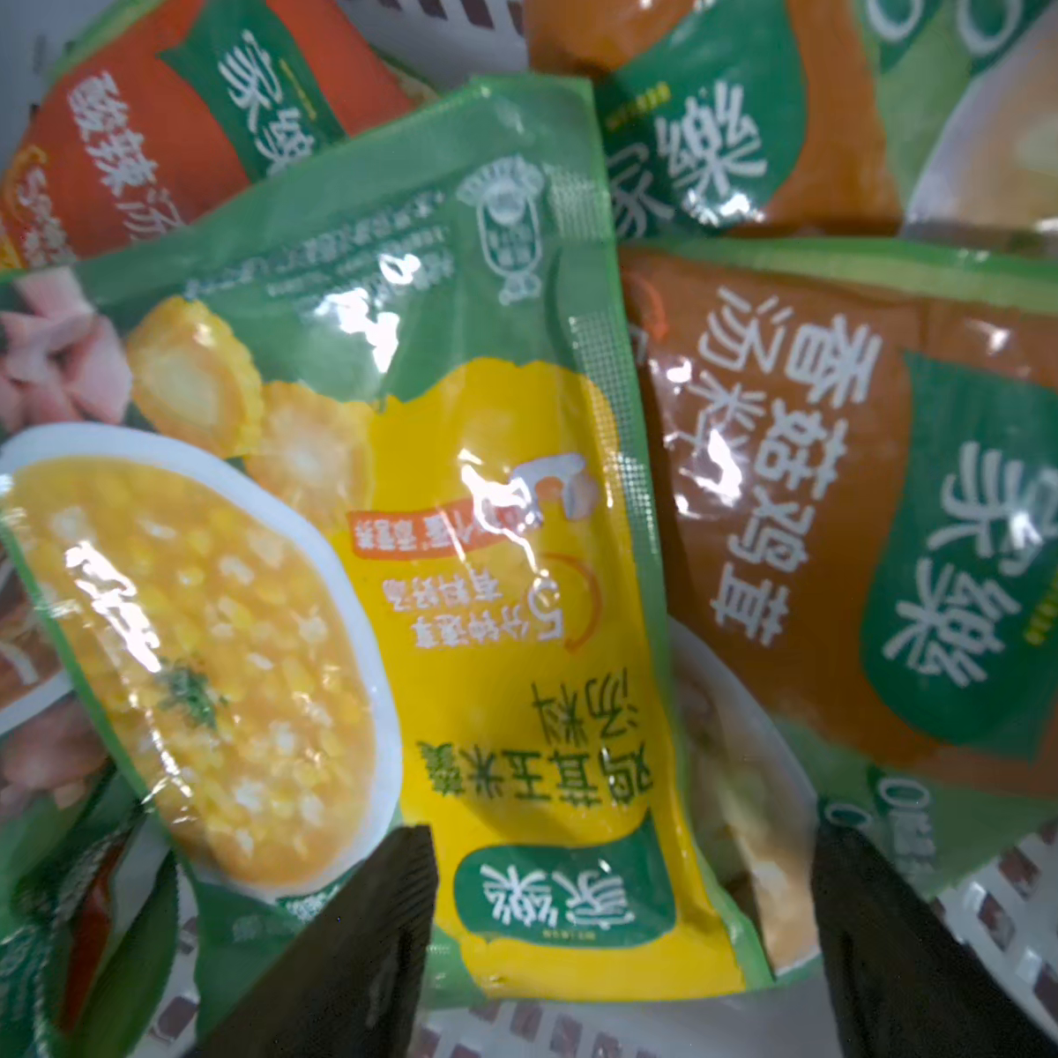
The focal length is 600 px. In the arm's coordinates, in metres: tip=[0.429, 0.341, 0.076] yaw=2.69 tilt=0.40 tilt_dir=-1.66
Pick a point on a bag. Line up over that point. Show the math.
Bag: at (342, 560)
Going straight down, the gripper lands at: (625, 844)
Error right in the picture ≈ -0.045 m
Error up in the picture ≈ 0.045 m
Picture right, in the arm's axes = (cos(yaw), sin(yaw)) = (cos(2.69), sin(2.69)) = (-0.900, 0.436)
Picture up, in the arm's axes = (-sin(yaw), cos(yaw)) = (-0.436, -0.900)
Move = error right · picture right + error up · picture up = -0.045 · (-0.900, 0.436) + 0.045 · (-0.436, -0.900) = (0.021, -0.060) m
Goal = tip + move = (0.429, 0.341) + (0.021, -0.060) = (0.450, 0.281) m
Distance to move = √(0.021² + (-0.060)²) = 0.064 m
Lined up before moving (within 0.02 m)? 0.064 ≥ 0.02, so no
